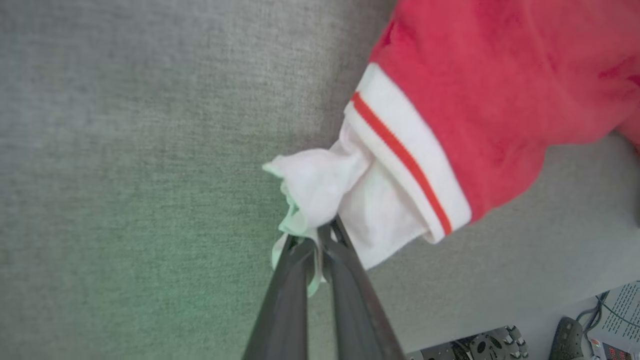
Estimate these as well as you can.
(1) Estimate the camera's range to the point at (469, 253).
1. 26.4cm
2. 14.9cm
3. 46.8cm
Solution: 2
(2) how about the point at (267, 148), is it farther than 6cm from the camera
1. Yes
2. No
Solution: 1
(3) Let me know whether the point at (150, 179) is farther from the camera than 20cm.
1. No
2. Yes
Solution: 1
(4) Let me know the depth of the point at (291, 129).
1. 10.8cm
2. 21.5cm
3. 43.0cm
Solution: 1
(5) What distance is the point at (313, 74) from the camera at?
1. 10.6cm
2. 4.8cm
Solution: 1
